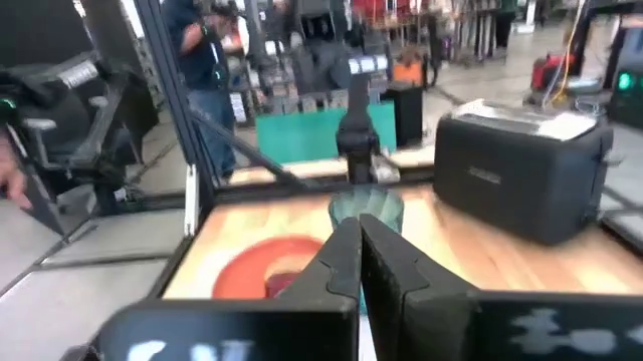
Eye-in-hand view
distance camera to the spot at (x=529, y=89) ... 4.38m
farther target (the spot at (x=70, y=21), the spot at (x=435, y=48)) ... the spot at (x=435, y=48)
extra camera distance the spot at (x=243, y=98) compared to the spot at (x=429, y=163) ... 1.42m
